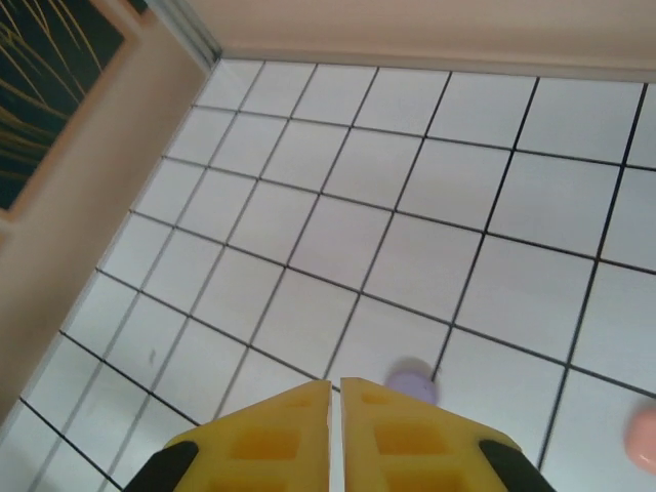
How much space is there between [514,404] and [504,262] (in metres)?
0.129

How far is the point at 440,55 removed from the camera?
52.0cm

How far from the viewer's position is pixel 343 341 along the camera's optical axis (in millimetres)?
420

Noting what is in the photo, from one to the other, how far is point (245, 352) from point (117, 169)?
0.398m

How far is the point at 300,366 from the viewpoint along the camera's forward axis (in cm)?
42.7

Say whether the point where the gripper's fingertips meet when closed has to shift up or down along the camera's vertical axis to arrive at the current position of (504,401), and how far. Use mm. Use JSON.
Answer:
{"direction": "down", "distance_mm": 96}

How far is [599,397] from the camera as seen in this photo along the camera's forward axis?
1.062ft

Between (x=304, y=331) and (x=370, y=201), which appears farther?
(x=370, y=201)

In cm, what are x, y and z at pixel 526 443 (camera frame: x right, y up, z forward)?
(16.4, -15.9, 33.0)

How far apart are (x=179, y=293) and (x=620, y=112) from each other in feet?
1.768

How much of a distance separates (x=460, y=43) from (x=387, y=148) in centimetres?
16.0

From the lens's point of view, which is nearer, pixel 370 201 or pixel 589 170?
pixel 589 170

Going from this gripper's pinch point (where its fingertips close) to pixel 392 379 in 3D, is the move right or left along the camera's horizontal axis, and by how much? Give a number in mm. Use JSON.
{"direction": "right", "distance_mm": 60}

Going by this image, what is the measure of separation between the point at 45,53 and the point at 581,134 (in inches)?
26.14

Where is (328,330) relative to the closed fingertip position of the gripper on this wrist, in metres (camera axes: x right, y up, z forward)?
(-0.001, -0.051, 0.338)

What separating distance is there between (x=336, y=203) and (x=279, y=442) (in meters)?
0.428

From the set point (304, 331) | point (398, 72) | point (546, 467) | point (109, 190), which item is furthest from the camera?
point (109, 190)

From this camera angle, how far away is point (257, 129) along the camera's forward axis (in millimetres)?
588

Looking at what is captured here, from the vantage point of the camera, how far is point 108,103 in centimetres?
61.5

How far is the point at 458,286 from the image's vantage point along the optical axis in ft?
1.307

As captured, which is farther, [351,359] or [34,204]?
[34,204]

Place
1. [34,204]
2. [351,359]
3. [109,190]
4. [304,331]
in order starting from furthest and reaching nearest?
[109,190]
[34,204]
[304,331]
[351,359]

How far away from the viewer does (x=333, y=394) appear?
0.404 meters

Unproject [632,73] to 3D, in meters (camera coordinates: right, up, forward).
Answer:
(0.315, 0.183, 0.414)

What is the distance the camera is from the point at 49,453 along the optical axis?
1.658ft

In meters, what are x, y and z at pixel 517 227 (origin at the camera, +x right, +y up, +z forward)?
(0.187, 0.023, 0.399)

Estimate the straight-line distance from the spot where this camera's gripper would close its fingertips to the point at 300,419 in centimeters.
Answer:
2.4
